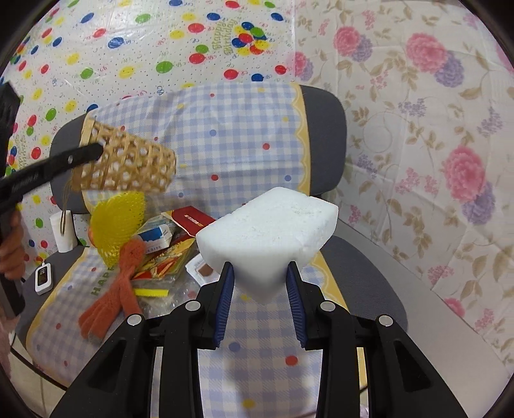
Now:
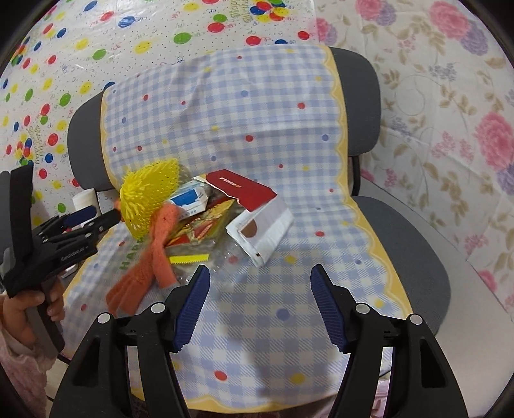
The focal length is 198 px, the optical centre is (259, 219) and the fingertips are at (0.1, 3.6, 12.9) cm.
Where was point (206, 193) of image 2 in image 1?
[170, 230]
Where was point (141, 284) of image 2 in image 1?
[109, 311]
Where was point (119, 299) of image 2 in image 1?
[90, 323]
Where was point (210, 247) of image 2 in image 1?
[170, 283]
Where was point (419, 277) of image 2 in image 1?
[373, 313]
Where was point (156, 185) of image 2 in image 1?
[126, 216]
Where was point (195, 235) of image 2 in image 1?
[157, 272]
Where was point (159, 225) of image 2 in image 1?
[126, 258]
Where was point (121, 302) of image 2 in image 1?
[92, 326]
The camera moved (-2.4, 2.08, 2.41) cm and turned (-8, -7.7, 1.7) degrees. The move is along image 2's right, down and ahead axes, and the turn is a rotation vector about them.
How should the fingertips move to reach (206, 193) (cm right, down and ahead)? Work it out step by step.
Same point in image 1: (170, 230)
Lens distortion: too large to triangulate
Depth ≈ 32.3 cm
Right of the camera ≈ -8.9 cm
Down from the camera ≈ -4.4 cm
From the fingertips = (right, down, depth) - fingertips = (-8.9, -4.4, 32.3) - (0.1, 3.6, 12.9) = (-9.0, -8.0, 19.4) cm
Would closing now pinch that exact spot? no
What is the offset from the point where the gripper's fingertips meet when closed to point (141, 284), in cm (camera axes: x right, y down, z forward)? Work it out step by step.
Same point in image 1: (109, 311)
Lens distortion: too large to triangulate
Depth ≈ 22.0 cm
Right of the camera ≈ -15.7 cm
Down from the camera ≈ 8.6 cm
From the fingertips = (right, down, depth) - fingertips = (-15.7, 8.6, 22.0) - (0.1, 3.6, 12.9) = (-15.8, 5.0, 9.1) cm
Would closing now pinch that exact spot? no
